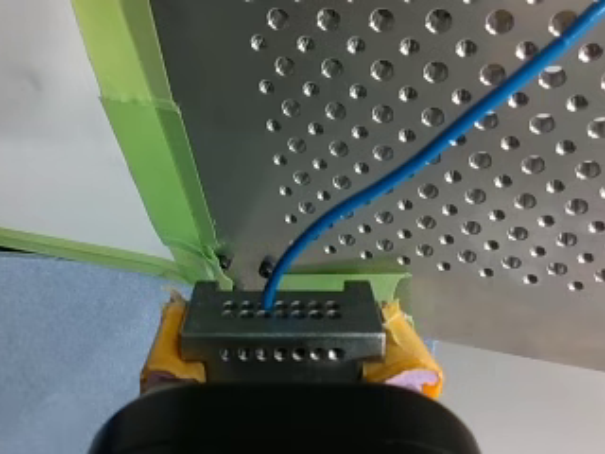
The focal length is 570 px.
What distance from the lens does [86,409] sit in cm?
52.1

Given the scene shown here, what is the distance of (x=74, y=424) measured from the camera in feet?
1.76

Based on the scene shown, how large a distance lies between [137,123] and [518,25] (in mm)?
183

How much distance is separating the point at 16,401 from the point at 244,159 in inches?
15.64

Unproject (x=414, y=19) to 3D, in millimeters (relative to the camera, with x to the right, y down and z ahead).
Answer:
(40, -75, 211)

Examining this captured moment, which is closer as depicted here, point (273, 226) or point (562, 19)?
point (562, 19)

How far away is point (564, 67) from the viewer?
0.683ft

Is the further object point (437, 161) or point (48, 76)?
point (48, 76)

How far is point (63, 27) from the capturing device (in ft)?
0.86

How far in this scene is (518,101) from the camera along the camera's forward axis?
0.736 ft

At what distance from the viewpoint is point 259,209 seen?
31.0 cm

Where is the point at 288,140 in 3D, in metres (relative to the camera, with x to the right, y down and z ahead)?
(-0.007, -0.040, 0.269)

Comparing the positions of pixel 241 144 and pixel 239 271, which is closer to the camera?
pixel 241 144

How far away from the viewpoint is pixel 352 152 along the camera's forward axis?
26.3 cm

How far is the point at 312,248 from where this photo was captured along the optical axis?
0.32m

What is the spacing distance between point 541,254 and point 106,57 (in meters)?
0.22

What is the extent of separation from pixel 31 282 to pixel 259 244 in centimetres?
22.5

